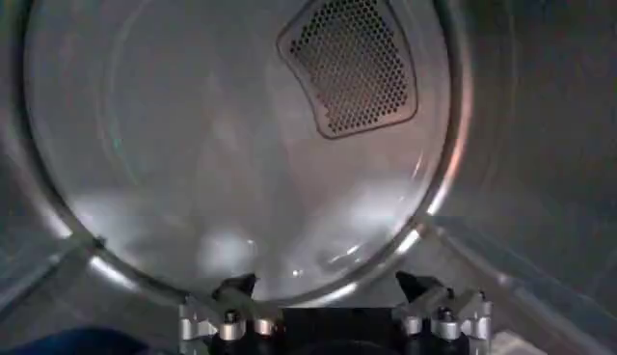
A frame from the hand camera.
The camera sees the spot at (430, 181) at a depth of 50.4 cm.
